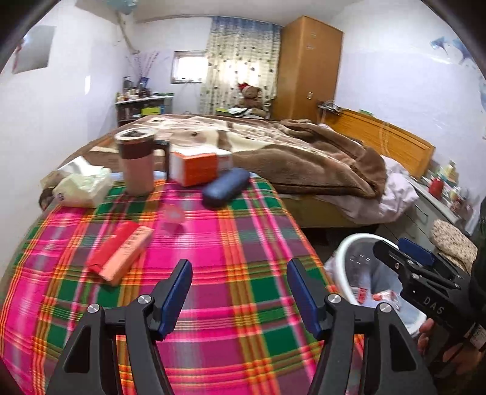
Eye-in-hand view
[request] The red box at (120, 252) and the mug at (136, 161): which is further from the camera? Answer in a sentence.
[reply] Measured from the camera, the farther of the red box at (120, 252) and the mug at (136, 161) is the mug.
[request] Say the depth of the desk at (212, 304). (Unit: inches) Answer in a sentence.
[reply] The depth of the desk at (212, 304) is 8.0 inches.
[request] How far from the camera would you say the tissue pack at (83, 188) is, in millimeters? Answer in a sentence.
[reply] Seen from the camera, the tissue pack at (83, 188) lies at a depth of 276 millimeters.
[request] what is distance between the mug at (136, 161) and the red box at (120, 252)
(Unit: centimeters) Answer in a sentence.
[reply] In the real scene, the mug at (136, 161) and the red box at (120, 252) are separated by 18.5 centimeters, point to point.
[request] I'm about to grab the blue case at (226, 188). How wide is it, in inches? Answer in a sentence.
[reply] Width-wise, the blue case at (226, 188) comes in at 2.4 inches.
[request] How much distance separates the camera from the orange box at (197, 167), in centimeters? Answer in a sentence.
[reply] The distance between the lens and the orange box at (197, 167) is 39.1 centimeters.
